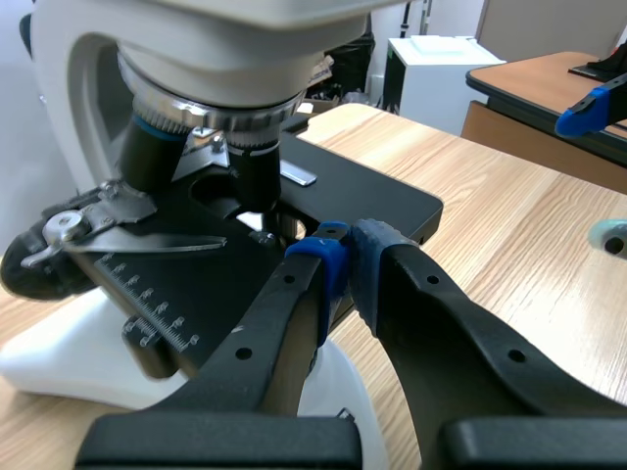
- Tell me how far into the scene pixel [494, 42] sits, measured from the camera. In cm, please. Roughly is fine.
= 181
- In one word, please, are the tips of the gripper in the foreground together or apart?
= Together
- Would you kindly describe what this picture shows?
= A black gripper with blue tips reaches toward the black stage of a white microscope on a light wood-grain table.
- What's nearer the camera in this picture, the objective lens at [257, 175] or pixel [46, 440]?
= objective lens at [257, 175]
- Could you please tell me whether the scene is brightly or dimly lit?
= Brightly lit
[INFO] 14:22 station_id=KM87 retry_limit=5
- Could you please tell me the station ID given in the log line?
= KM87
